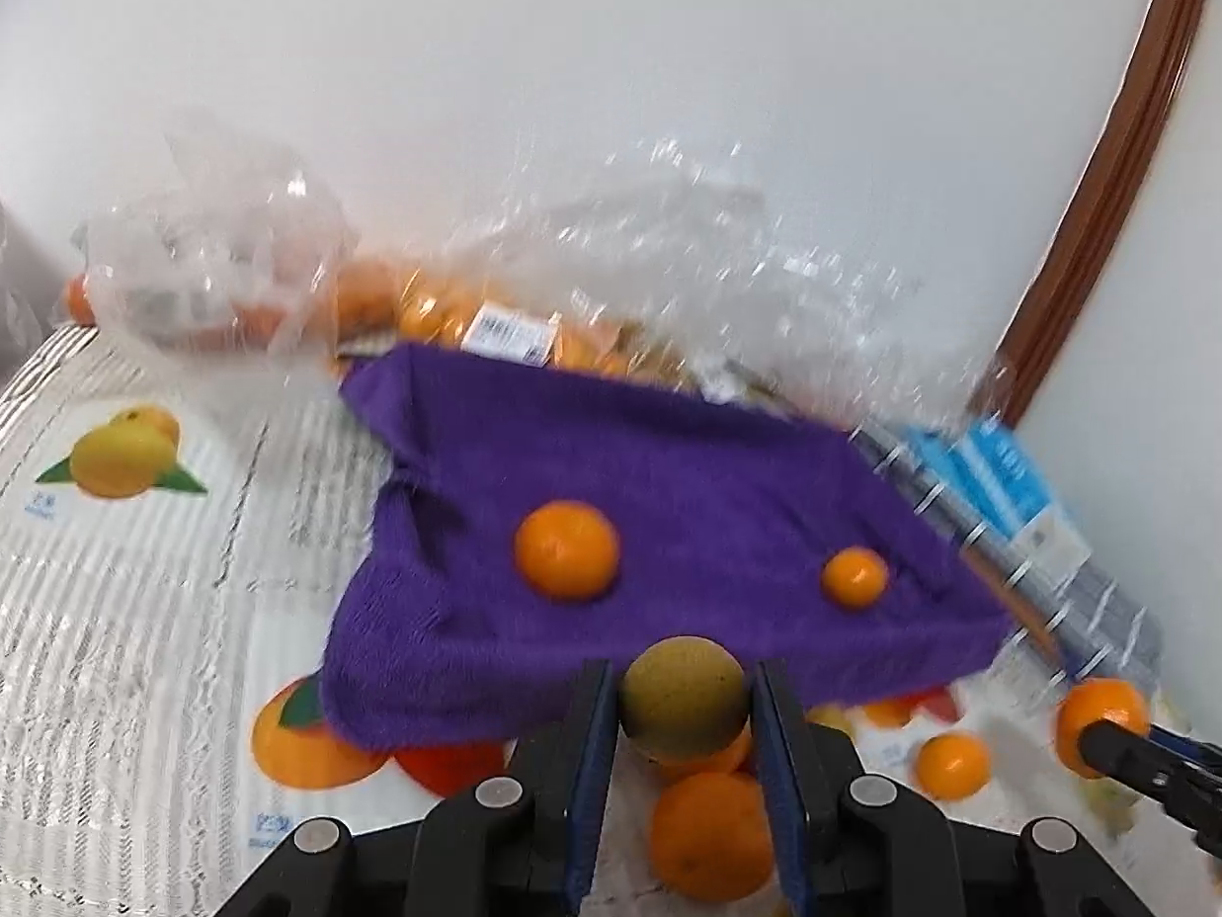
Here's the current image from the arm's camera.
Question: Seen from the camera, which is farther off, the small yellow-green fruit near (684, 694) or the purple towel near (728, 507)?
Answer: The purple towel

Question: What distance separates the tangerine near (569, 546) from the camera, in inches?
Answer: 9.0 inches

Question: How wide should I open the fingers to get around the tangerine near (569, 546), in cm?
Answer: 4.1 centimeters

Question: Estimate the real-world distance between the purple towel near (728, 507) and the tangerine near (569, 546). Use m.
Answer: 0.149 meters

